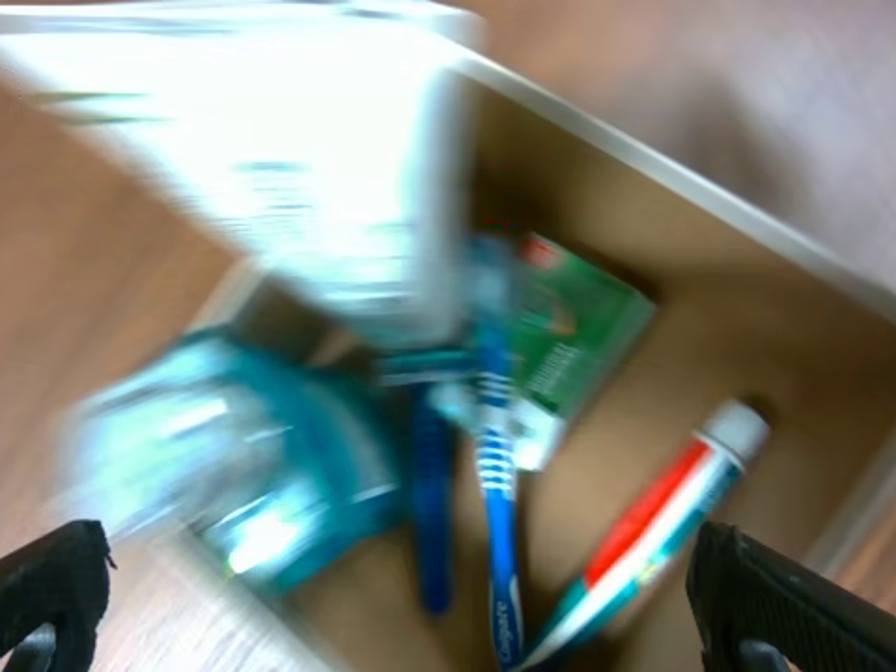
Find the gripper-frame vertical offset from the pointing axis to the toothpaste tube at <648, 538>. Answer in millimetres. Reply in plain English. Move 105 mm down.
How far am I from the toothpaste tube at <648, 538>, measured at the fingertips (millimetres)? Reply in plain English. It's 182 mm.
